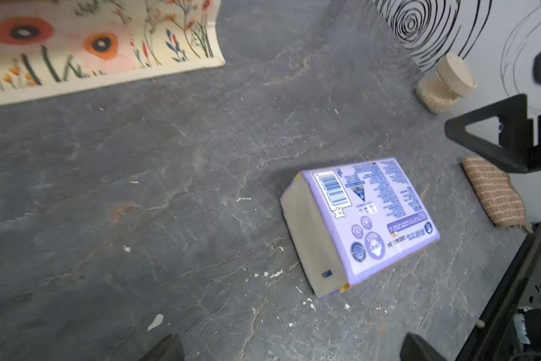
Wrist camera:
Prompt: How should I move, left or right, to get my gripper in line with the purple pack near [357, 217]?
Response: Right.

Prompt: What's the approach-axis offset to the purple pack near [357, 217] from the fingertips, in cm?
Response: 12.5 cm.

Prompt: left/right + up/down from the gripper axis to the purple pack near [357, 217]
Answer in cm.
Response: Right 5.5 cm / down 2.2 cm.

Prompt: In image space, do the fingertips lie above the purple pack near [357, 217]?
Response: No.

